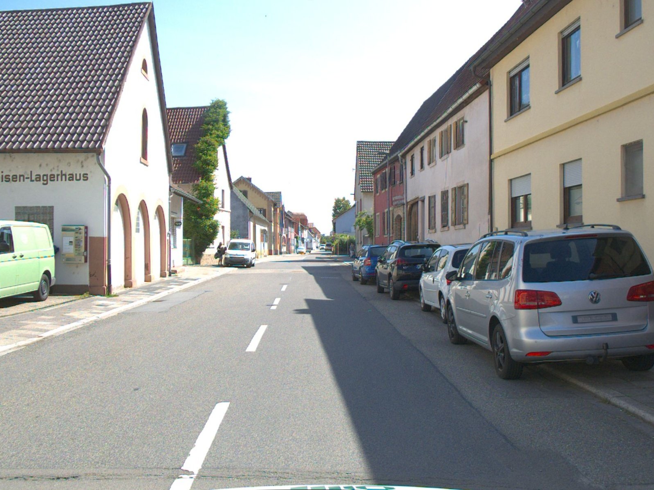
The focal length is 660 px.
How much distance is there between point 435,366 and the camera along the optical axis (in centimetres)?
835

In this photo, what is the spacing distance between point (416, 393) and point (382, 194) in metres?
36.8

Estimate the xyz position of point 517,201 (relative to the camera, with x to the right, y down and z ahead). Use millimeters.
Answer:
(5496, -1196, 19217)

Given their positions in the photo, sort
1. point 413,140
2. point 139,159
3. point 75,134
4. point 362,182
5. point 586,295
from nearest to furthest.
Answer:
point 586,295
point 75,134
point 139,159
point 413,140
point 362,182

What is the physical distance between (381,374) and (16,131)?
1552 cm

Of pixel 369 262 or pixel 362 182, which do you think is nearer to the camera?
pixel 369 262

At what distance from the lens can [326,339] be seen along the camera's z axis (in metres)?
10.5

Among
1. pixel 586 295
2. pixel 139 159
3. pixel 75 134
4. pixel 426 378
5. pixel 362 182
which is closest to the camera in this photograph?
pixel 586 295

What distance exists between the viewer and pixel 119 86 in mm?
20344

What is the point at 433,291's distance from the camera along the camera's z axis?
46.1 ft

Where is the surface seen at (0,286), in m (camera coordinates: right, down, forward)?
(-7.17, 0.86, 14.29)

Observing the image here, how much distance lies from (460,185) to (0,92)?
1609 centimetres

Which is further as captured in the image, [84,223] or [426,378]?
[84,223]

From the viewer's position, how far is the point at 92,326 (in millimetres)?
12698

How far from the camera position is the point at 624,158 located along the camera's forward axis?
508 inches

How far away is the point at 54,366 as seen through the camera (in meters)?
8.24

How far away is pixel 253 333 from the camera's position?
11.0 meters

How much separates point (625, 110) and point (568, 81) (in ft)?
10.4

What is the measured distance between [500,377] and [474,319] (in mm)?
1210

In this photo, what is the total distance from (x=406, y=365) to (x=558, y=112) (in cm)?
971

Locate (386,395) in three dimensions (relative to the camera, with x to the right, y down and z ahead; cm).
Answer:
(61, 147, 680)

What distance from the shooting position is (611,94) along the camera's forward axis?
1329 cm

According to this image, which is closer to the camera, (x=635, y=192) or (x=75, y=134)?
(x=635, y=192)
